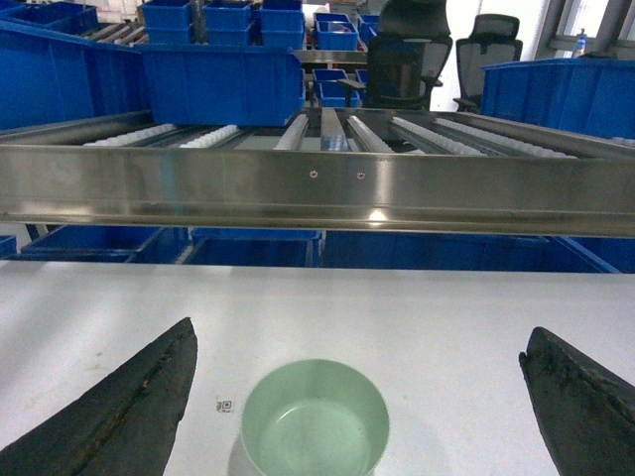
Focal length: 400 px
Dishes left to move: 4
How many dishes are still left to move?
4 dishes
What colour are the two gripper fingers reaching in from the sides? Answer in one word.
Black
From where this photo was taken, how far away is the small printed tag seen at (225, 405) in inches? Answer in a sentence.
I'd estimate 14.8 inches.
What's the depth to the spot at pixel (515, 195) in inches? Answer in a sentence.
The spot at pixel (515, 195) sits about 20.1 inches away.
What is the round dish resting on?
The white table
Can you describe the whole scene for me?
A round, pale dish sits on a smooth work surface, with a pair of ridged gripper fingers reaching in from either side. Behind it is a raised metal structure with rows of rollers, like a conveyor. Further back are blue panels or containers and some dark equipment.
